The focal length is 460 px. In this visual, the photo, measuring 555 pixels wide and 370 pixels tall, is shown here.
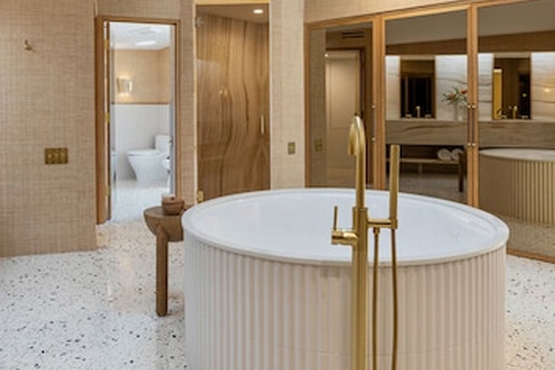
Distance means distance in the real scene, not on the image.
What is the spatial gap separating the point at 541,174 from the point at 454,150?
0.61 metres

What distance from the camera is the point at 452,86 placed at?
11.8 feet

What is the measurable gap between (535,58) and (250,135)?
259cm

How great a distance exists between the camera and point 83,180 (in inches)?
136

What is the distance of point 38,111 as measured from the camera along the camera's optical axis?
3.31m

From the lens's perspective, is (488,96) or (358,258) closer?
(358,258)

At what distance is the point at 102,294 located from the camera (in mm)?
2779

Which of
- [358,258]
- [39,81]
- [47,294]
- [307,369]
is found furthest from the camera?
[39,81]

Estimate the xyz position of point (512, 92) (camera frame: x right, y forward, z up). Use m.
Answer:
(1.69, 3.37, 0.68)

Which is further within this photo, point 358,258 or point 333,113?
point 333,113

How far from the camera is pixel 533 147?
339cm

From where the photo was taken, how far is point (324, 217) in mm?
2799

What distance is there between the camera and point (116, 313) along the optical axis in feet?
8.33

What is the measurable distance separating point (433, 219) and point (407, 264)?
3.34 ft

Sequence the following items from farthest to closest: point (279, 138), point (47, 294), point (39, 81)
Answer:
1. point (279, 138)
2. point (39, 81)
3. point (47, 294)

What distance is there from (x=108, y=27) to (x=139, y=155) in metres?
2.49

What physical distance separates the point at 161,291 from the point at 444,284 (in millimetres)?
1492

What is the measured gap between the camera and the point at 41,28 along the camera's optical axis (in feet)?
10.5

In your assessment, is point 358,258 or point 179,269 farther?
point 179,269

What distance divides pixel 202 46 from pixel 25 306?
277 centimetres

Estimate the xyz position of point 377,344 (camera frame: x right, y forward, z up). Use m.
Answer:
(0.31, 1.52, -0.48)

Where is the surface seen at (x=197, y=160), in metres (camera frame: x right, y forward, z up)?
(-0.78, 4.47, 0.26)

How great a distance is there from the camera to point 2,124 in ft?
10.7
